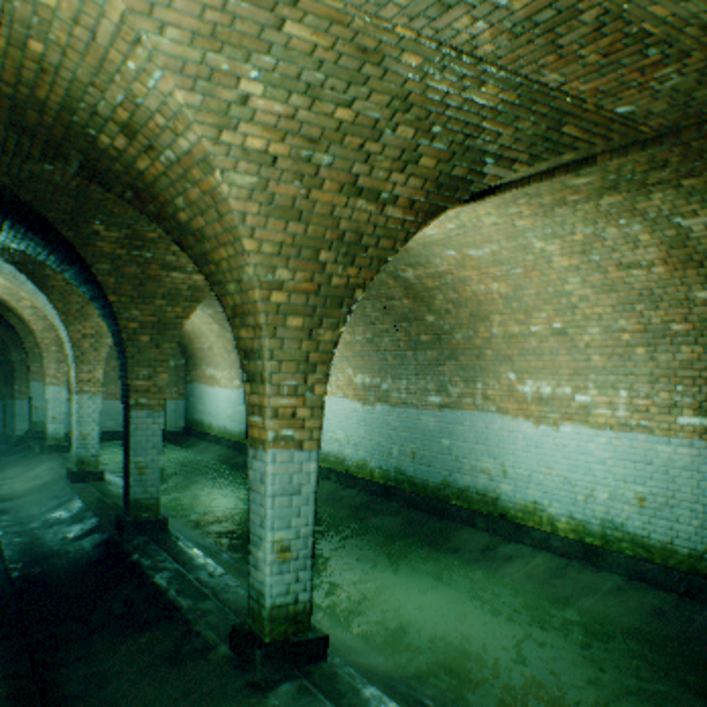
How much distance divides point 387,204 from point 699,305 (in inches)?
160

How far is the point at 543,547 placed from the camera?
9.01 metres

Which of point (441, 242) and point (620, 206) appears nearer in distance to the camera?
point (620, 206)

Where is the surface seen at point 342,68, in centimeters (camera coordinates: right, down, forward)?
(-4, -167, 400)

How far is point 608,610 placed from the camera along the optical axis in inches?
286

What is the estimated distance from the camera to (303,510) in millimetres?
5436

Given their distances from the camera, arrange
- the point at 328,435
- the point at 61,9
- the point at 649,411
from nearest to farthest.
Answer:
the point at 61,9 → the point at 649,411 → the point at 328,435

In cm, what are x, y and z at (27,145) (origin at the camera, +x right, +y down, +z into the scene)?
(-271, -173, 596)

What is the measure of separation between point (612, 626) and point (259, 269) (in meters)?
5.53

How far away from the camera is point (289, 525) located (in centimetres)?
537

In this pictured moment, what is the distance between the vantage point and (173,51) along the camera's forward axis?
147 inches

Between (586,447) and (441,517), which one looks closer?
(586,447)

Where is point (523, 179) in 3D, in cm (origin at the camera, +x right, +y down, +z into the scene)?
(164, -162, 616)

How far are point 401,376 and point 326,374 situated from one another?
7.09 meters

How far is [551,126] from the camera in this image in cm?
473

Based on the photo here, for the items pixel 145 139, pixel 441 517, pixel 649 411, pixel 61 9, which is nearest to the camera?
pixel 61 9

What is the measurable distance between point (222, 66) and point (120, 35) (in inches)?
20.6

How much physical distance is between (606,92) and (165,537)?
8107 millimetres

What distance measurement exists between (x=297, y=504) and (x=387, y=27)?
355 cm

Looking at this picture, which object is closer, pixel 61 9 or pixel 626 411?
pixel 61 9

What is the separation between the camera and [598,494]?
329 inches

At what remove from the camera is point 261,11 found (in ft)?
11.7

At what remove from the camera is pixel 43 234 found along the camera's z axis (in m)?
8.90
